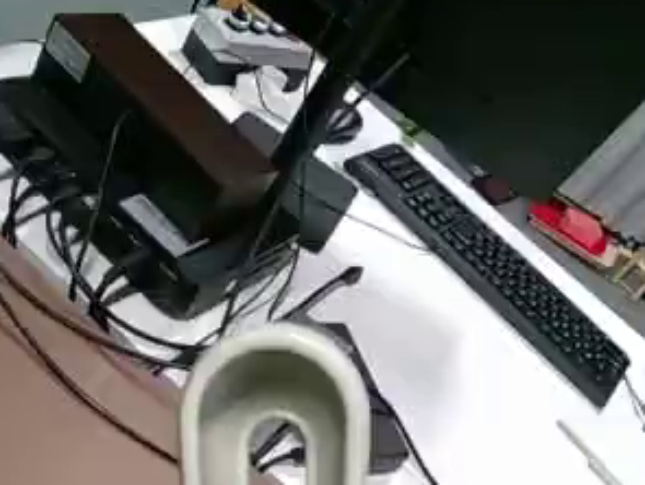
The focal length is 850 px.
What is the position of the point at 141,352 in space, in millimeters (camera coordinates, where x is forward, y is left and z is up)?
(685, 147, -90)

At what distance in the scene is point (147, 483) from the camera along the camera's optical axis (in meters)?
0.60

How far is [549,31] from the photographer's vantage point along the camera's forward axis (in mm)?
849

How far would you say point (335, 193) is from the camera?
3.369 feet

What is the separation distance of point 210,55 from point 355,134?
0.736 feet

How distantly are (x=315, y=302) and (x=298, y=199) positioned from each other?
14.1 cm

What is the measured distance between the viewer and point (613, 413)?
1.02 metres

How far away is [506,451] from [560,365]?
8.11 inches

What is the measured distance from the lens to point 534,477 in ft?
2.77

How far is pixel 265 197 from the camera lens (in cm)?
79.8

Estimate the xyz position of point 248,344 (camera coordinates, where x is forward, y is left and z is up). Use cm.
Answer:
(15.1, 1.3, -1.8)

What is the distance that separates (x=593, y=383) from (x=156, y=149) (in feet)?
1.97

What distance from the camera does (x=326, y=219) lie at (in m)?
0.97

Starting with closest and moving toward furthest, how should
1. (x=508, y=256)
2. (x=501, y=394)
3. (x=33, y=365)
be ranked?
(x=33, y=365) < (x=501, y=394) < (x=508, y=256)

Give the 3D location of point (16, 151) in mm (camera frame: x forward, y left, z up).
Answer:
(770, 273, 80)

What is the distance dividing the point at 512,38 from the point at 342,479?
774 mm

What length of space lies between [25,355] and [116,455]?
0.343 feet

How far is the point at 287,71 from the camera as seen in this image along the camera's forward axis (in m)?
1.16

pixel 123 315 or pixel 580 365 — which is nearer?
pixel 123 315

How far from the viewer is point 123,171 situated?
0.76m

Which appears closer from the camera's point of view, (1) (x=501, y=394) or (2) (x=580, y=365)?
(1) (x=501, y=394)

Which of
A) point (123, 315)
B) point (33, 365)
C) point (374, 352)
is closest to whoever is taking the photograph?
point (33, 365)
